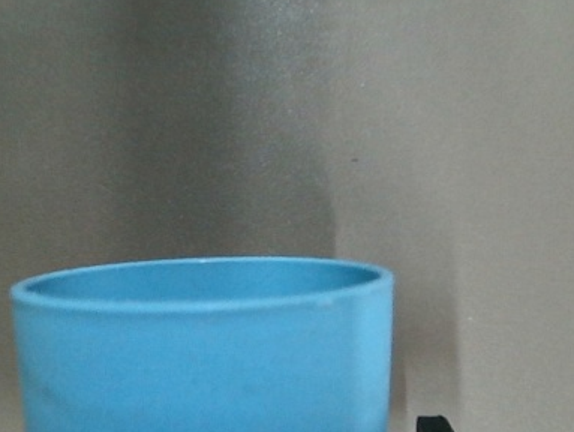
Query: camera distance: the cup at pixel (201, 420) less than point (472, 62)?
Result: yes
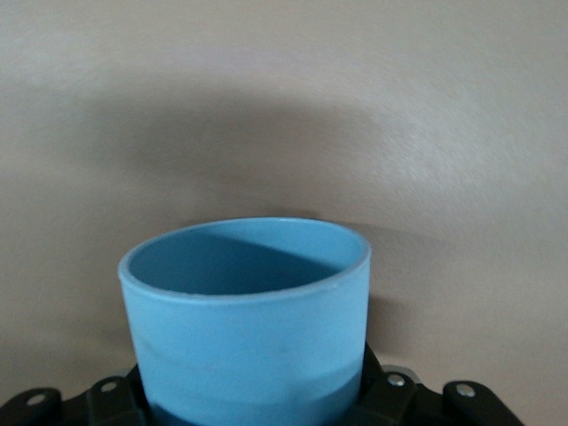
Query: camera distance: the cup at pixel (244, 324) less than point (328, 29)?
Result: yes
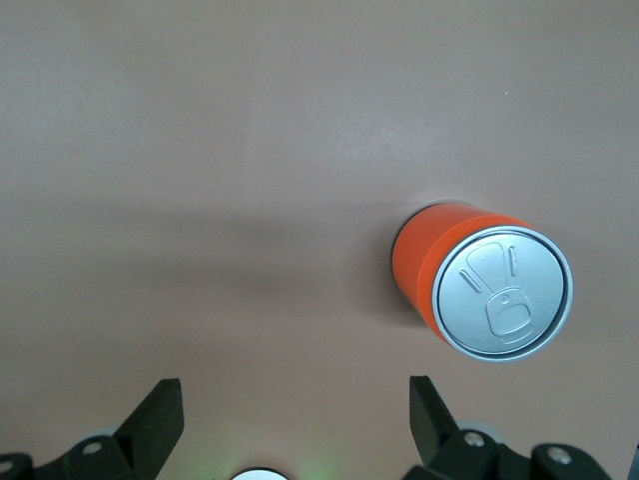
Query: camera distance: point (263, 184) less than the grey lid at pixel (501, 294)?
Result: no
